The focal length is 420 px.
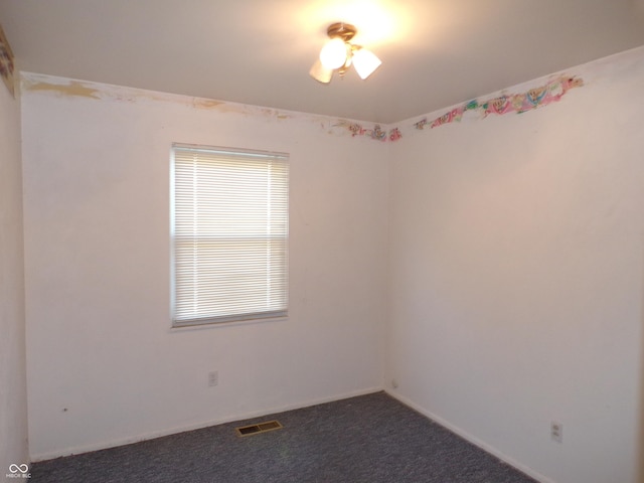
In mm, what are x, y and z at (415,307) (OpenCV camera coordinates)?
(769, 545, 3443)

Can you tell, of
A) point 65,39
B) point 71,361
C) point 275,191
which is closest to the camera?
point 65,39

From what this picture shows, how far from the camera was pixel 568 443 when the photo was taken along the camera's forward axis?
234cm

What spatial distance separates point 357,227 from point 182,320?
62.7 inches

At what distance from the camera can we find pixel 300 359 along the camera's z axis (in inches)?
134

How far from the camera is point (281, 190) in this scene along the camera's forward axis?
10.8 feet

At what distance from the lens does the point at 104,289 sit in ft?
8.91

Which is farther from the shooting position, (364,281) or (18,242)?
(364,281)

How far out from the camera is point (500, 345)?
272cm

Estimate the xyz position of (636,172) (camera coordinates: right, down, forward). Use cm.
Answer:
(154, -34, 204)

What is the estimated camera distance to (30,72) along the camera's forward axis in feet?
8.11

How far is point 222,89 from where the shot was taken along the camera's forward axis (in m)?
2.72

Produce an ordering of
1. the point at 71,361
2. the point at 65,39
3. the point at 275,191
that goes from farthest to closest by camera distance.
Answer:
the point at 275,191 → the point at 71,361 → the point at 65,39

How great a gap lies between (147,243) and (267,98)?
129cm

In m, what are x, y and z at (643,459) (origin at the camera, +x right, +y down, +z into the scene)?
(1.58, 1.07, 2.05)

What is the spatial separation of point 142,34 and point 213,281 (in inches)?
67.2

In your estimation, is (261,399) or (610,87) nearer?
(610,87)

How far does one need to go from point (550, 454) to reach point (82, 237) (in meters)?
3.13

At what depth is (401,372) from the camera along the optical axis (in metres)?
3.59

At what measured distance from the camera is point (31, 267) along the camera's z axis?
252 cm

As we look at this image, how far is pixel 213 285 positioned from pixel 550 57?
2.55m

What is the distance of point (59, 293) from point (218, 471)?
4.83 ft
